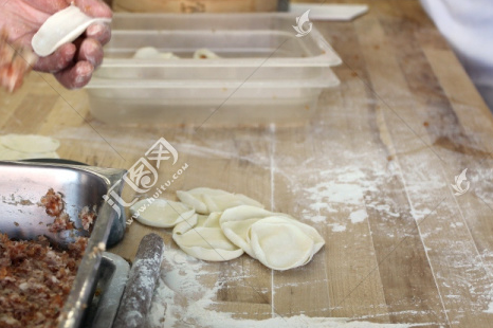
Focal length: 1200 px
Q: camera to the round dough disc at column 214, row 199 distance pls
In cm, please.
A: approximately 118.7 centimetres
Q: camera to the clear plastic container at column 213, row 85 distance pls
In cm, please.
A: approximately 133.9 centimetres
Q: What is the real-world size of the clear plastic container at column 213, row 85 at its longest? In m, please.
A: approximately 0.282 metres
